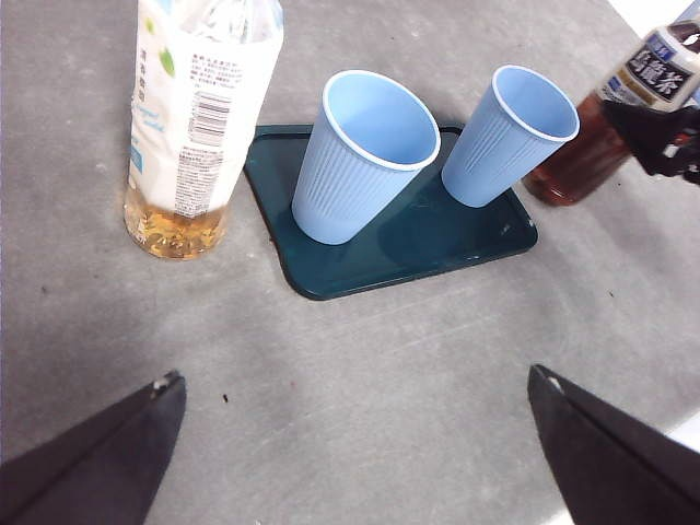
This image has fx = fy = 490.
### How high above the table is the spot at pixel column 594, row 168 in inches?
Its height is 2.6 inches.

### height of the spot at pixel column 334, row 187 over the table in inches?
It's 2.8 inches up.

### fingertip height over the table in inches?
The tips are 7.8 inches up.

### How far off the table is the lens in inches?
It's 12.1 inches up.

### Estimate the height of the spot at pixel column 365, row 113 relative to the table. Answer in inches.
It's 3.3 inches up.

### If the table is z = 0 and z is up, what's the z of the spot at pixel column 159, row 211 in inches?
It's 1.9 inches up.

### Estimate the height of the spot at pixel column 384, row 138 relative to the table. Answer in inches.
Its height is 2.9 inches.

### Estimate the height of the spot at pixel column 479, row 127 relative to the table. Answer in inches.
Its height is 3.0 inches.

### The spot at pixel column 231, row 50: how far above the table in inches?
Its height is 6.6 inches.

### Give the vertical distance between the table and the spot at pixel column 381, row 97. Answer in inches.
Its height is 3.9 inches.

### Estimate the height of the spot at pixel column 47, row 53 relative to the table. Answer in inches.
Its height is 0.0 inches.

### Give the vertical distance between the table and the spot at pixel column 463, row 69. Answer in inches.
Its height is 0.0 inches.

